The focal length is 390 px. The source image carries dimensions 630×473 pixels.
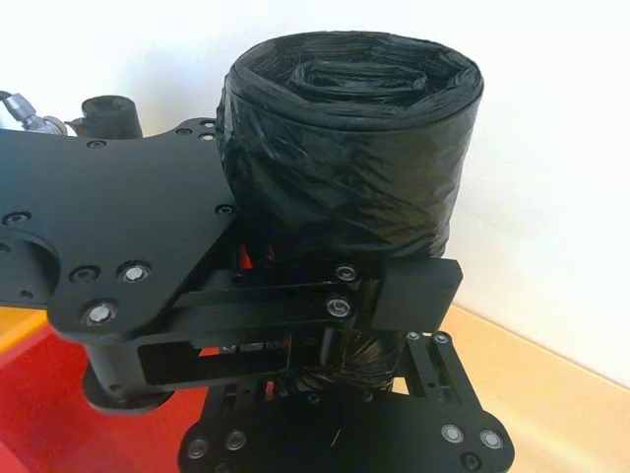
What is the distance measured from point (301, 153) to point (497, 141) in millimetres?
177

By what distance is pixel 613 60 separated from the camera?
166 millimetres

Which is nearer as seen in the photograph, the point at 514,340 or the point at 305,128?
the point at 305,128

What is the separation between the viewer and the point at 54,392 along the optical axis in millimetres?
281

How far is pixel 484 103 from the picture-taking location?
0.686 feet

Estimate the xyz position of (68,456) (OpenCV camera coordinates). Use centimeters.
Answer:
(-17.1, 15.1, 26.4)

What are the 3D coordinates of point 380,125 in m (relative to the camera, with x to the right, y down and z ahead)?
(0.012, -0.020, 0.071)

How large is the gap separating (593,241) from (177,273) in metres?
0.221

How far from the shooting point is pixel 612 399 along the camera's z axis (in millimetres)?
248

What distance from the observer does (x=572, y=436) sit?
10.88 inches

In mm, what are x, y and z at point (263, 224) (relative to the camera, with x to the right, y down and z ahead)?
(-13, -3, 96)

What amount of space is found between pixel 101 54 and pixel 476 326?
1.417 feet

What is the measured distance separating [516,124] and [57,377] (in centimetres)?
34.4

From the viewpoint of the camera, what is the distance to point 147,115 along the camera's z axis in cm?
40.1

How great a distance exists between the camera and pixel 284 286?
9.1 cm

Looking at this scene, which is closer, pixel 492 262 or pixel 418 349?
pixel 418 349

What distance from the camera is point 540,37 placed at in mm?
178

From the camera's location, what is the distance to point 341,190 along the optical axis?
81mm

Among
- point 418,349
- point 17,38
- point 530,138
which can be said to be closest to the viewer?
point 418,349

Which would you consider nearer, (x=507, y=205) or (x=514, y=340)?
(x=507, y=205)

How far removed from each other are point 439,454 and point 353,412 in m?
0.024

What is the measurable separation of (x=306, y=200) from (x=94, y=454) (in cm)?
28.5

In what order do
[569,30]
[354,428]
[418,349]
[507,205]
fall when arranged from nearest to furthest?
[354,428], [418,349], [569,30], [507,205]
